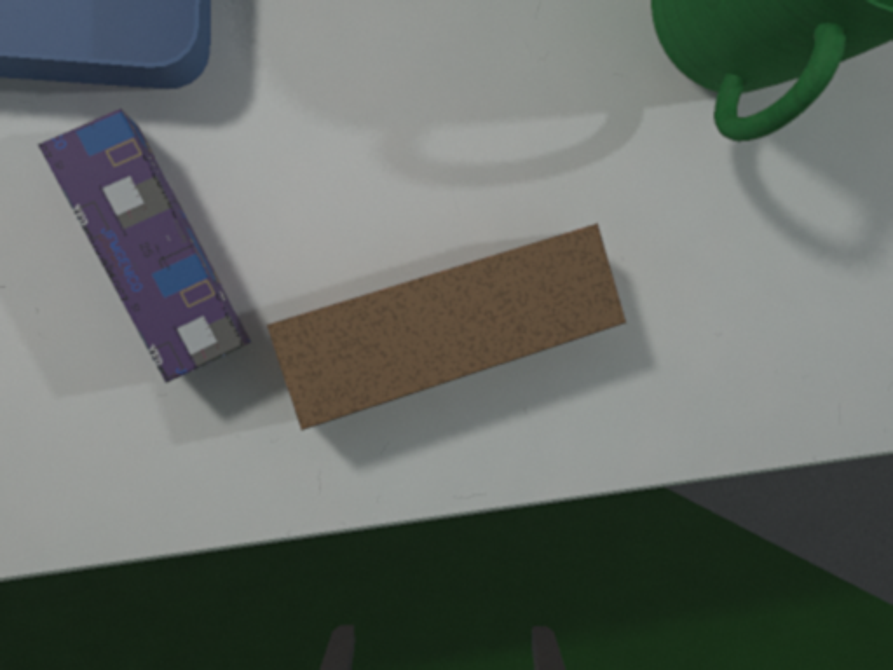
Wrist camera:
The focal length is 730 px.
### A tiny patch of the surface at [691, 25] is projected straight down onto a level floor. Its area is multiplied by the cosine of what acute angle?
85°

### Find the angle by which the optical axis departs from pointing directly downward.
10°

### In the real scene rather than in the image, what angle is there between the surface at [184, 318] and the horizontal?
0°

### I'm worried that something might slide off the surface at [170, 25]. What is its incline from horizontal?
0°

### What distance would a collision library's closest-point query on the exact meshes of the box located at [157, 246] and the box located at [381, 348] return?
11 mm

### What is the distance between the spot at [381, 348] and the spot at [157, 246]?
95 mm

